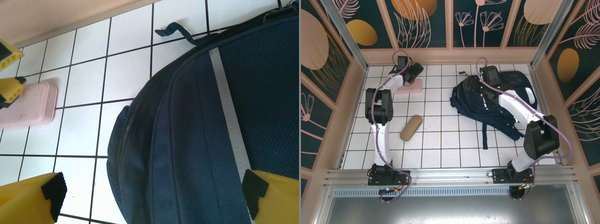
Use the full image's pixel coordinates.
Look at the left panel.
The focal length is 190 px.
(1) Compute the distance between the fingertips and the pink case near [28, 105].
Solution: 16.1 inches
